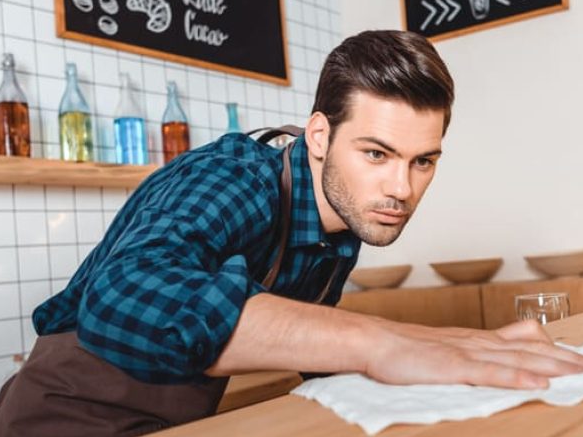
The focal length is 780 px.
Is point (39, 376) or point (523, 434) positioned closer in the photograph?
point (523, 434)

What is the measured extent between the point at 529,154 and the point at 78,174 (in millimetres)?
1775

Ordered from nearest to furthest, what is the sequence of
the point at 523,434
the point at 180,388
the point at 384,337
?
the point at 523,434 < the point at 384,337 < the point at 180,388

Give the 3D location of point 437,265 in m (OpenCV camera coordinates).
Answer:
(0.59, 0.19, 3.11)

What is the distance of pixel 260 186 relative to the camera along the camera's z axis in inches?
41.8

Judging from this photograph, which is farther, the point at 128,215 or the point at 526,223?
the point at 526,223

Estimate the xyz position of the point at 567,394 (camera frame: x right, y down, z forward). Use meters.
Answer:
(0.19, 0.12, 0.52)

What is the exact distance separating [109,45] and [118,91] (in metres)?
0.15

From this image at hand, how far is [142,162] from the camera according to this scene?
2502 mm

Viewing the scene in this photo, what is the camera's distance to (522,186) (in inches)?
123

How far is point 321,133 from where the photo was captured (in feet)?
4.06

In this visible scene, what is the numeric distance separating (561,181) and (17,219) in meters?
1.97

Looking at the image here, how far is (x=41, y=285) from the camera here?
232cm

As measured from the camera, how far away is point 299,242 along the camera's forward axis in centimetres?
125

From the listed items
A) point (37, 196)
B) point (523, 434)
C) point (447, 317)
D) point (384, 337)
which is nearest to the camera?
point (523, 434)

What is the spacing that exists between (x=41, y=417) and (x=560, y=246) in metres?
2.38

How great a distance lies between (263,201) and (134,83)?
172cm

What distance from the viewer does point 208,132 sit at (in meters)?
2.87

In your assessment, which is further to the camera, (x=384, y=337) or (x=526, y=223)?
(x=526, y=223)

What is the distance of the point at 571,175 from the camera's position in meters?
2.98

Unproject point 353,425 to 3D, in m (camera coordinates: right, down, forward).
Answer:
(0.04, 0.13, 0.50)

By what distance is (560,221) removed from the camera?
3.00m

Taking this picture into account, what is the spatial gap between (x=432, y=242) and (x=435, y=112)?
2.28 metres
